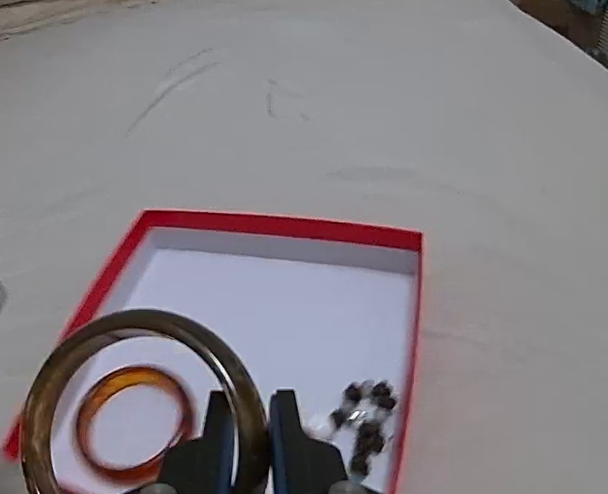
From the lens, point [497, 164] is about 16.6 inches away.
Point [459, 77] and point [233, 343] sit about 19.2 inches from each other.
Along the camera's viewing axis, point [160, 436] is 9.4 inches out.
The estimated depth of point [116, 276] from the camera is 11.9 inches.
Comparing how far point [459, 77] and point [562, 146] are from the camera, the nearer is point [562, 146].
